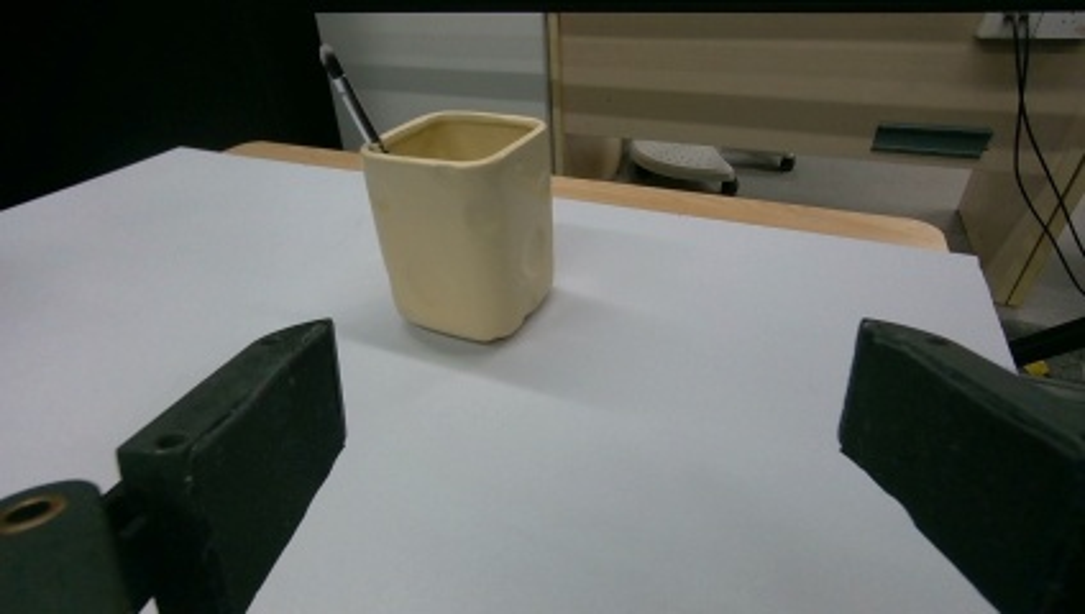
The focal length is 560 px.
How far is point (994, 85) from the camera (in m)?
1.115
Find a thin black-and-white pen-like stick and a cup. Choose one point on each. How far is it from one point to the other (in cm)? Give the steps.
Thin black-and-white pen-like stick: pixel (328, 60), depth ≈ 26.2 cm
Cup: pixel (456, 182), depth ≈ 25.9 cm
Gap across the image ≈ 8.6 cm
Depth gap = 26.2 - 25.9 = 0.3 cm
Distance = √(gap across the image² + depth gap²) = √(8.6² + 0.3²) = 8.6 cm
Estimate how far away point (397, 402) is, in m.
0.285
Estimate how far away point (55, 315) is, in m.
0.372
